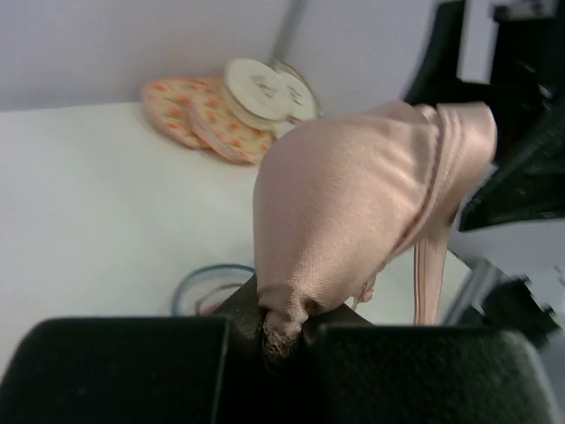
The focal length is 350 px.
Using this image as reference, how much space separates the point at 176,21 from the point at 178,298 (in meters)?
0.71

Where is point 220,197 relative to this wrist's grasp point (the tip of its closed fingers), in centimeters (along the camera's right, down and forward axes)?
(-11.3, -4.6, 44.0)

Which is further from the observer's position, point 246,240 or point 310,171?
point 246,240

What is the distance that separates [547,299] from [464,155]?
16.75 inches

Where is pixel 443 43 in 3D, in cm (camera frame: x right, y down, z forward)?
(10.1, -10.9, 22.0)

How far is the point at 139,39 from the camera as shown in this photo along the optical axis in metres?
0.63

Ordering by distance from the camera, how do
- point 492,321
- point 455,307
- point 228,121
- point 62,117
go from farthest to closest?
point 228,121 → point 455,307 → point 62,117 → point 492,321

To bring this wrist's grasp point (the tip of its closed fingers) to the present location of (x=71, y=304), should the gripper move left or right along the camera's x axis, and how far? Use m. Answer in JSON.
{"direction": "left", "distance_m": 0.234}

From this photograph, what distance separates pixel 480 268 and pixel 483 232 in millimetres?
83

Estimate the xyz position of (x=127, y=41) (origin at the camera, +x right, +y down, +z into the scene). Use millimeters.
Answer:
(-289, -312, 619)

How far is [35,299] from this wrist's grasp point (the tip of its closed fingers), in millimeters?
347

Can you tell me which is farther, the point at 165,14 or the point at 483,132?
the point at 165,14

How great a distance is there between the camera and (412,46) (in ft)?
2.45

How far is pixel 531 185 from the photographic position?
15.0cm

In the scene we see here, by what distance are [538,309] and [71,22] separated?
2.600ft

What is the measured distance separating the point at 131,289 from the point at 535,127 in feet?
1.36

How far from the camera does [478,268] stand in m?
0.75

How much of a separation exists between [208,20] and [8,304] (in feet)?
2.05

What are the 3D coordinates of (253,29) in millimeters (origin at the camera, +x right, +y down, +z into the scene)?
(-80, -441, 822)

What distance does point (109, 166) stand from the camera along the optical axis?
54.0 centimetres

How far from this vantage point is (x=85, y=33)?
55.8cm

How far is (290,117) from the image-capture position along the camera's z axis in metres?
0.84

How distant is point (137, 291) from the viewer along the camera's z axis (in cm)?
41.3

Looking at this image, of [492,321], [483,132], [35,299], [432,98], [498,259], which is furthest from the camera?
[498,259]

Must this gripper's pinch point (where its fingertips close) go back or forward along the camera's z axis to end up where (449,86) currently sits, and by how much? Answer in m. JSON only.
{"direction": "forward", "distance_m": 0.077}

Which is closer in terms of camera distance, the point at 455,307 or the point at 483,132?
the point at 483,132

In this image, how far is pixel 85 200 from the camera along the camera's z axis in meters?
0.48
